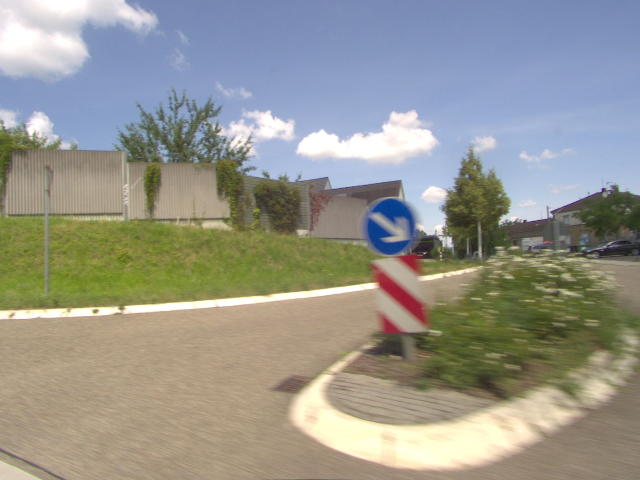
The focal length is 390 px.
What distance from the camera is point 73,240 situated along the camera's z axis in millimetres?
14866

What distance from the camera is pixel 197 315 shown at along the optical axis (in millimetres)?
8251

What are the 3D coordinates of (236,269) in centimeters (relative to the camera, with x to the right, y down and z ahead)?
(-334, 111, 1550)

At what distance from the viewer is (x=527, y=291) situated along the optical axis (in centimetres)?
567

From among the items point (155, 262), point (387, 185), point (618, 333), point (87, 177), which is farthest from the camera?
point (387, 185)

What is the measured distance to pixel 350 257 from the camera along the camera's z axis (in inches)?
824

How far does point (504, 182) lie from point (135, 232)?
2463cm

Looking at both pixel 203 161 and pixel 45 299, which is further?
pixel 203 161

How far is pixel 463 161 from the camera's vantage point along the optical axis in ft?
95.2

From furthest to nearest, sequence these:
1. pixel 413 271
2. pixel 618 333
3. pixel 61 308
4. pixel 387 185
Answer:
pixel 387 185
pixel 61 308
pixel 618 333
pixel 413 271

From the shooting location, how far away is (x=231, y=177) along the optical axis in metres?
19.6

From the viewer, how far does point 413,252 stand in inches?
157

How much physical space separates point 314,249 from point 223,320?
12.3 metres

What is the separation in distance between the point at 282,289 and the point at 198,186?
34.1 ft

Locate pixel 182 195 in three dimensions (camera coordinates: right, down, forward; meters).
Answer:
(-6.73, -2.09, 19.07)

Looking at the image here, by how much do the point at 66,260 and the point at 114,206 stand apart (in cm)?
529

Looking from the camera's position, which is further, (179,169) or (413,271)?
(179,169)

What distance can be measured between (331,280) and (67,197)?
1318 cm

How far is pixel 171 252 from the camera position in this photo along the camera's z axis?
51.0 feet

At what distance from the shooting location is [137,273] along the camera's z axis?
13558 millimetres

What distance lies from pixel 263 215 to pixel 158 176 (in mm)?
5511

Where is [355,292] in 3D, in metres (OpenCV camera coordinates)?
(1.06, 1.55, 11.99)

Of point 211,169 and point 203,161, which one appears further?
point 203,161
